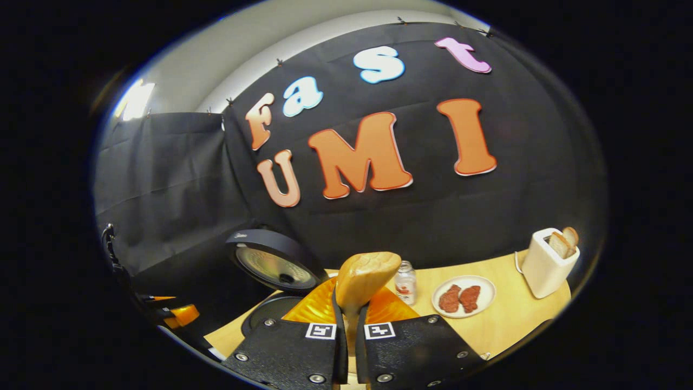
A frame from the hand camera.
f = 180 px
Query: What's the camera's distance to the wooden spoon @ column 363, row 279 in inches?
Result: 3.5 inches
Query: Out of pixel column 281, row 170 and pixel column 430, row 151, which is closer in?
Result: pixel column 430, row 151
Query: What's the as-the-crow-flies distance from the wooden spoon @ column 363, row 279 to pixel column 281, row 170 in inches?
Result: 31.1 inches
